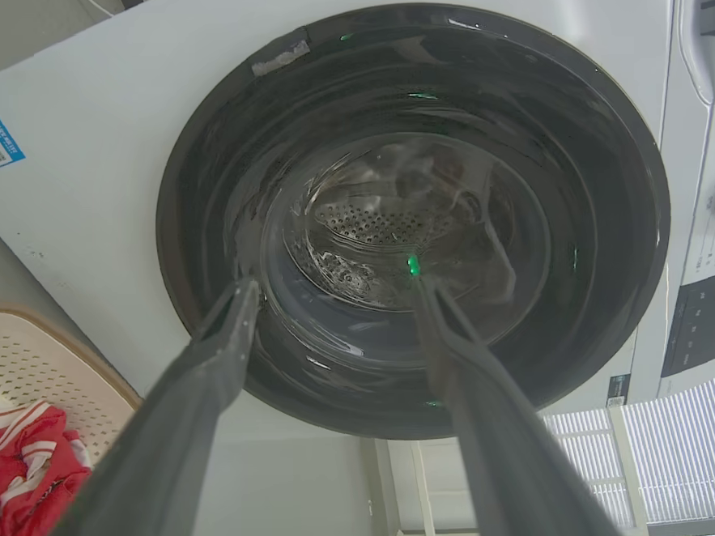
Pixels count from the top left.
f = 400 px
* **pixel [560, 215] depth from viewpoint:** 38cm.
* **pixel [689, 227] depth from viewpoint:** 42cm.
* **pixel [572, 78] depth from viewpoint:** 30cm.
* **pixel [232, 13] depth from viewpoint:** 30cm.
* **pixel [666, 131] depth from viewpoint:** 36cm.
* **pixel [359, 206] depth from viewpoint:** 45cm.
